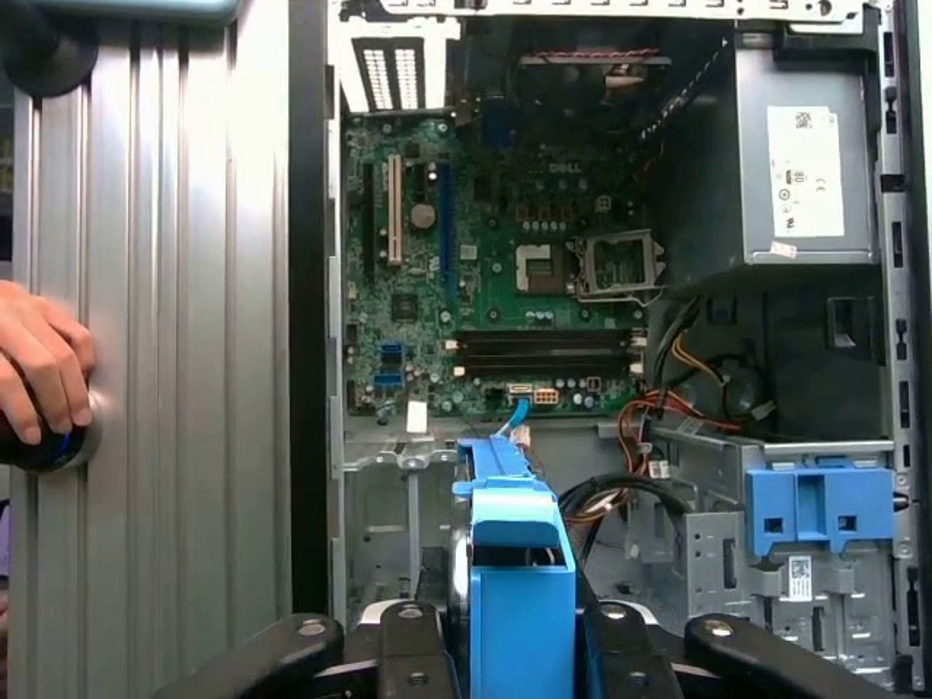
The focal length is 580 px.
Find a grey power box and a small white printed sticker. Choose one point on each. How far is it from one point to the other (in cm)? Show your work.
Grey power box: at (765, 192), depth ≈ 33.4 cm
Small white printed sticker: at (801, 564), depth ≈ 32.2 cm
Offset across the image ≈ 21.3 cm
Depth offset = 33.4 − 32.2 = 1.2 cm
Straight-line distance = √(offset across the image² + depth offset²) = √(21.3² + 1.2²) = 21.3 cm
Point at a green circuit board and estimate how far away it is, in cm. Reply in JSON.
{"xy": [460, 229], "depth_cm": 46.7}
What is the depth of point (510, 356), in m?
0.460
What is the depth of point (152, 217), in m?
0.476
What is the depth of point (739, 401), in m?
0.473
